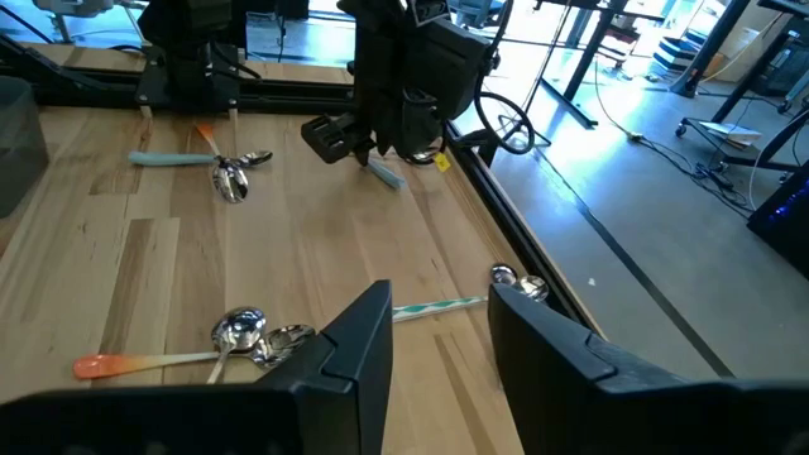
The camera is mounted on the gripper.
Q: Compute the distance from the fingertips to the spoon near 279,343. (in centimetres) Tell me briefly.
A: 26.5 centimeters away.
